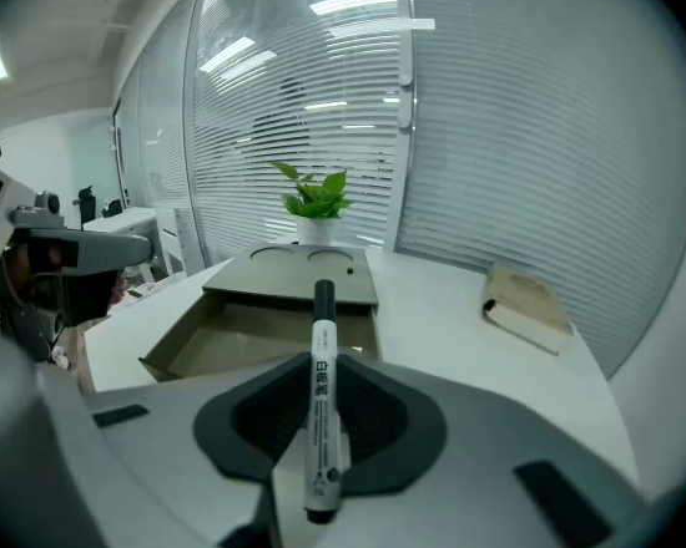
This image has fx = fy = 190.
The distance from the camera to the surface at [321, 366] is 11cm.
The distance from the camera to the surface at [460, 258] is 47cm.
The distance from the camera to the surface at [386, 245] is 53cm.
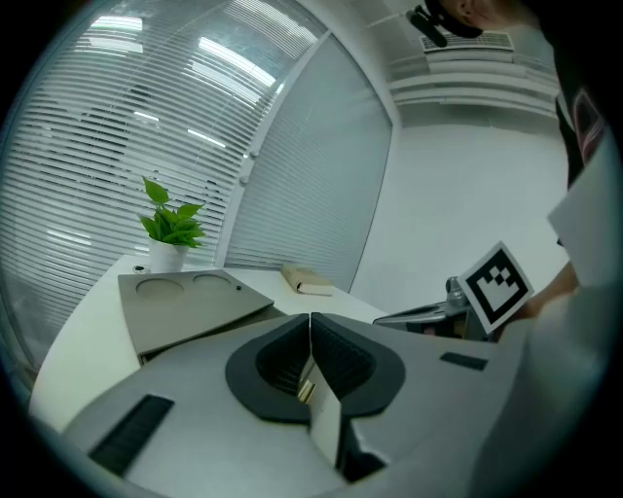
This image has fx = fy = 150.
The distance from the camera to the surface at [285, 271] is 63cm.
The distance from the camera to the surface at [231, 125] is 39cm.
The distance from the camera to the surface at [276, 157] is 55cm.
